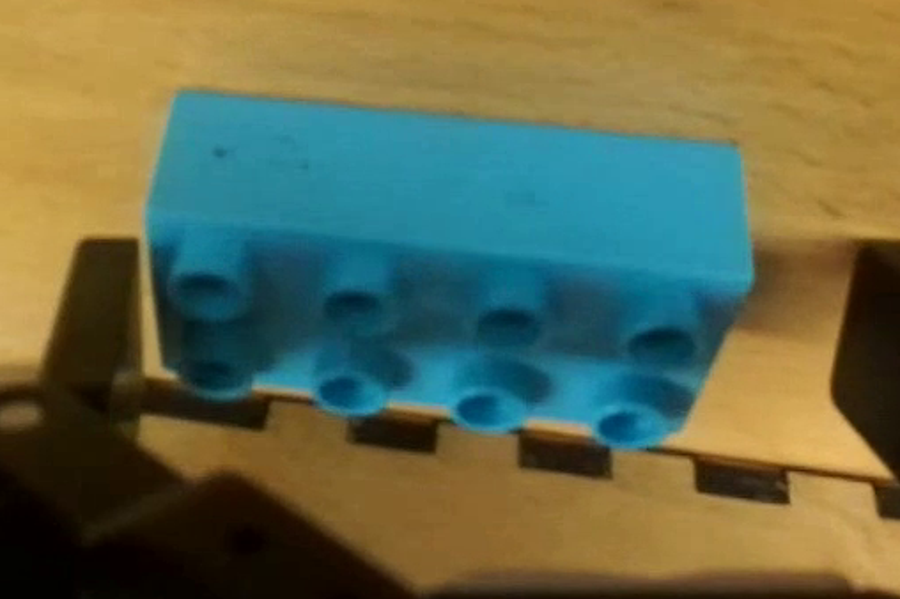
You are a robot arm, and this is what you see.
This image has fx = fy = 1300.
Hey, how wide's the block? Reply in plain English.
Best guess: 3.5 cm.
What is the true length of the block, not its size in pixels? Reply in plain English.
6.3 cm, roughly.
